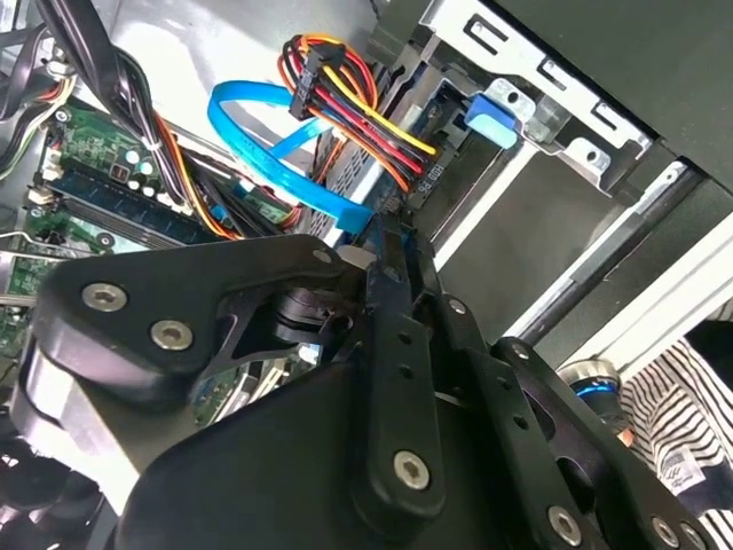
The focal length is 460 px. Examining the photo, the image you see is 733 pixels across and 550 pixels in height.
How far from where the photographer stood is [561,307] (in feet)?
0.561

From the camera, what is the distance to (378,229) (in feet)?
0.463

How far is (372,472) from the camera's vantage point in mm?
60

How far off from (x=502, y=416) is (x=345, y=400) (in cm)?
2.9

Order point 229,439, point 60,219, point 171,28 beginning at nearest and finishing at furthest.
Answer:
point 229,439 < point 171,28 < point 60,219

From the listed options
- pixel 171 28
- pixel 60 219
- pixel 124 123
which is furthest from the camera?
pixel 60 219

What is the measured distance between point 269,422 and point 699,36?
0.465ft

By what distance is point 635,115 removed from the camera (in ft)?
0.426

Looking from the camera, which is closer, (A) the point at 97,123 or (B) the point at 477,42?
(B) the point at 477,42

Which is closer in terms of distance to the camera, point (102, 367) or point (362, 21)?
point (102, 367)

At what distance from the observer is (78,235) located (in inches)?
12.11

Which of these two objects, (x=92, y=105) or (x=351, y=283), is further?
(x=92, y=105)

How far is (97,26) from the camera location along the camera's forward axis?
0.153 meters

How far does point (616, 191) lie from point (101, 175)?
0.934 feet

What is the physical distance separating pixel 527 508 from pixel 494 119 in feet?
0.357

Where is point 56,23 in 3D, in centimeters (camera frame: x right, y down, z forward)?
(-11.2, -9.1, 16.4)

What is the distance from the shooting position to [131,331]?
0.067 meters

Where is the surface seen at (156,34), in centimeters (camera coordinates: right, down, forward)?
(-12.1, -13.8, 26.1)

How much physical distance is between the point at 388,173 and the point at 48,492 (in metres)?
0.317

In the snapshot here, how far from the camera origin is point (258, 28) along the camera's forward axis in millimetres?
262

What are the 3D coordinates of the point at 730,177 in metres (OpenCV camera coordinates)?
(0.115, -0.030, 0.141)

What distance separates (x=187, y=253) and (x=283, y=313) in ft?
0.089

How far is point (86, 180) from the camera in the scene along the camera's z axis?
10.84 inches
